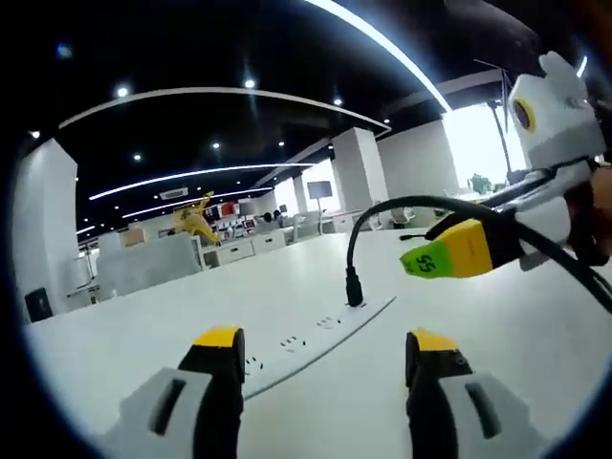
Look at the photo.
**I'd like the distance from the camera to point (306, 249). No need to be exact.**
0.7 metres

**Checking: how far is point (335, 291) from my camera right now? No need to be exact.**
0.3 metres

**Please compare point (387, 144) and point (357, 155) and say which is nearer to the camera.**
point (357, 155)

